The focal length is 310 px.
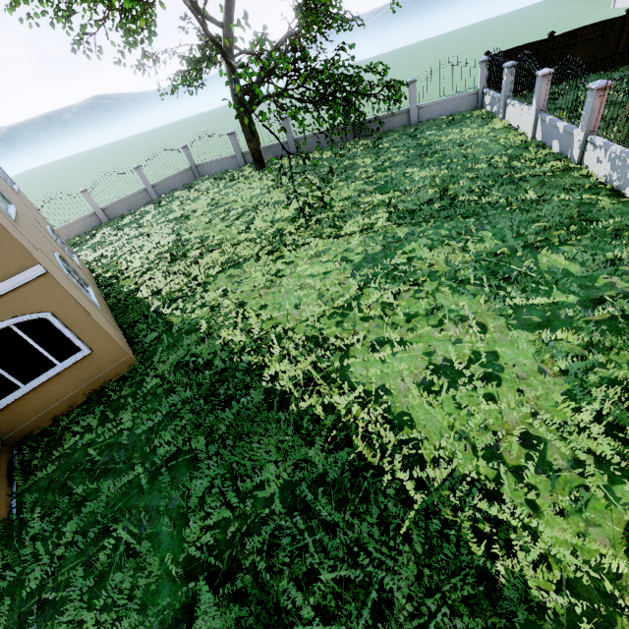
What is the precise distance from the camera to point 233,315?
916 centimetres

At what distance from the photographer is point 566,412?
5.16 metres

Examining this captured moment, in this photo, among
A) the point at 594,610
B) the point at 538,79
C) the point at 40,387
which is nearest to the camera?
the point at 594,610

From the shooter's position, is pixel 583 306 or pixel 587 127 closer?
pixel 583 306

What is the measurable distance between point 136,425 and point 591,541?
8.18 m

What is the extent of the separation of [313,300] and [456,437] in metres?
4.93

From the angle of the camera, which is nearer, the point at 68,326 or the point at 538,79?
the point at 68,326

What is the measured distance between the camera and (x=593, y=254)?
741 centimetres

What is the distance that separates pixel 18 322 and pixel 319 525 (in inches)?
294

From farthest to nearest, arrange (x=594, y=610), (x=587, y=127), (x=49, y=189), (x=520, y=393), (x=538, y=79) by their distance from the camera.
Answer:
1. (x=49, y=189)
2. (x=538, y=79)
3. (x=587, y=127)
4. (x=520, y=393)
5. (x=594, y=610)

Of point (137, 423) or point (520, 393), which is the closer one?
point (520, 393)

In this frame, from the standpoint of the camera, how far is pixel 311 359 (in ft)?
23.6

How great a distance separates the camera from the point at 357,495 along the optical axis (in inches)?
201

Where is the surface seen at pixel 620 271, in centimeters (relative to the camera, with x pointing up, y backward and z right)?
(93, -683, 665)

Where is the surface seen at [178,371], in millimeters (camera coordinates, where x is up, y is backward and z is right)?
(-1445, -8039, -3479)

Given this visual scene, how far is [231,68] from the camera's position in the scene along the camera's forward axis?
13.0 meters

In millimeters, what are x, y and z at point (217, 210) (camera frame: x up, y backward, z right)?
(5419, -16438, -5060)

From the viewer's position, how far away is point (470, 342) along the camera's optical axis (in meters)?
6.58

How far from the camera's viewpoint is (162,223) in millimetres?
17234

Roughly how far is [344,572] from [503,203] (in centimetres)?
1060

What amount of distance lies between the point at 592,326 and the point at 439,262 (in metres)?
3.68

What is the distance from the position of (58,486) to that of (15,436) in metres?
2.26

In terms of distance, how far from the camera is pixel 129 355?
8555 mm
